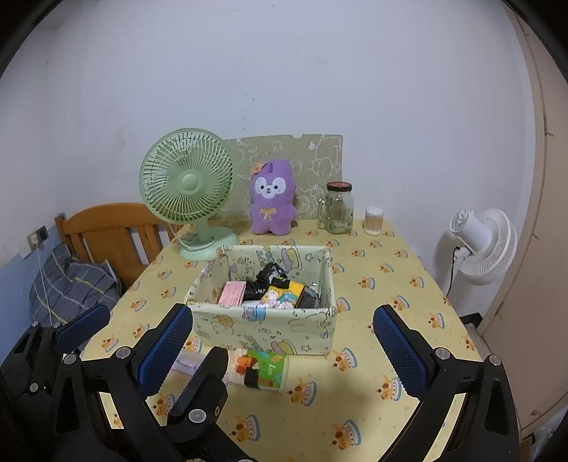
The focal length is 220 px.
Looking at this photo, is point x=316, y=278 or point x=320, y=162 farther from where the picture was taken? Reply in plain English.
Out of point x=316, y=278 and point x=320, y=162, the one further from the camera is point x=320, y=162.
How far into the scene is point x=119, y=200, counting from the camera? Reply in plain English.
Seen from the camera, point x=119, y=200 lies at a depth of 71.8 cm.
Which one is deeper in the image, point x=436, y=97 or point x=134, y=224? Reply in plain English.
Of the pair point x=134, y=224 and point x=436, y=97, the one farther out is point x=134, y=224.
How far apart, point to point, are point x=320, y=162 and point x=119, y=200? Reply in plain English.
Taking depth into account, point x=320, y=162 and point x=119, y=200 are 80.5 cm apart.
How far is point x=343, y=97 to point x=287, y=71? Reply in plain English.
Going straight from point x=343, y=97 to point x=287, y=71 covers 18.7 cm.
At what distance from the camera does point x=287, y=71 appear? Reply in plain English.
Relative to the camera, point x=287, y=71 sits at a depth of 50.5 cm.
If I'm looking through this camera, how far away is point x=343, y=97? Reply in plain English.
The camera is separated from point x=343, y=97 by 53.3 cm.
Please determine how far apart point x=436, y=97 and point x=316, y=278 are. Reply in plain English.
The real-world distance between point x=436, y=97 and point x=316, y=278 is approximately 73.2 cm.
